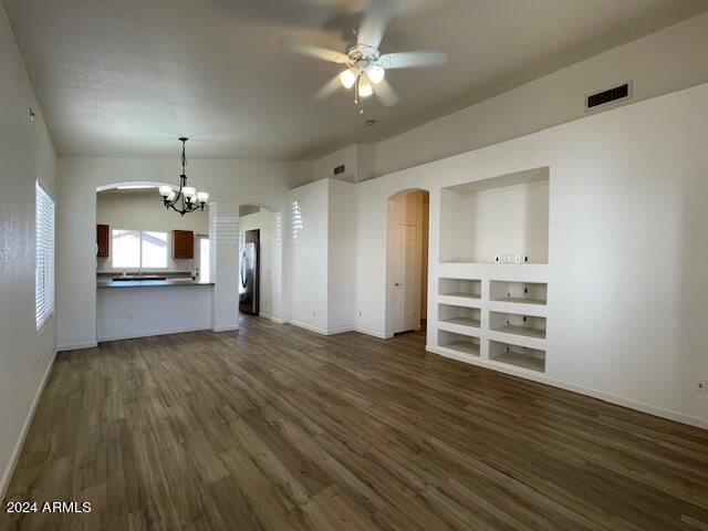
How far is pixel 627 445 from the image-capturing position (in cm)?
255

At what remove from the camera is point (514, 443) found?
8.43 feet

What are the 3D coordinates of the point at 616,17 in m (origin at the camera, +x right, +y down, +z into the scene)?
(2.37, -2.24, 2.99)

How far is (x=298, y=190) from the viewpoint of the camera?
6828mm

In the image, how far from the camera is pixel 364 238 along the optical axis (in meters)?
6.28

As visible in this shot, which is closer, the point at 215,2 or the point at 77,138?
the point at 215,2

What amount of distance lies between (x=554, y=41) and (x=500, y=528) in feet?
13.4

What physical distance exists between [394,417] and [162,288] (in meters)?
5.10

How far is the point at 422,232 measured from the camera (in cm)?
699

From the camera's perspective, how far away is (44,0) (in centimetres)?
214

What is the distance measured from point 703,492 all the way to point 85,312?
281 inches

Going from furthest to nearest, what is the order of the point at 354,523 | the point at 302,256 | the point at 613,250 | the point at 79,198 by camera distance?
the point at 302,256 → the point at 79,198 → the point at 613,250 → the point at 354,523

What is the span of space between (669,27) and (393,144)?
372 cm

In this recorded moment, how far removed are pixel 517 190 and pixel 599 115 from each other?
52.3 inches

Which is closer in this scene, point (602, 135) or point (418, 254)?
point (602, 135)

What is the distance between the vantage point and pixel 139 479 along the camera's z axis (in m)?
2.11

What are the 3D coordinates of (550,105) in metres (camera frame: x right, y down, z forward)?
(2.42, -1.97, 4.09)

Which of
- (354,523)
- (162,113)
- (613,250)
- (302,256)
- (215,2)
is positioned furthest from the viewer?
(302,256)

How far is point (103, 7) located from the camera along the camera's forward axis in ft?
7.46

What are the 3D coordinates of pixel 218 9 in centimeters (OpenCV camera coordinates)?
(-99, -188, 243)

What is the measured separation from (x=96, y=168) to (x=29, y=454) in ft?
14.7

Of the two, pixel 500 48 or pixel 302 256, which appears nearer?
pixel 500 48

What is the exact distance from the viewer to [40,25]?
2.36 metres
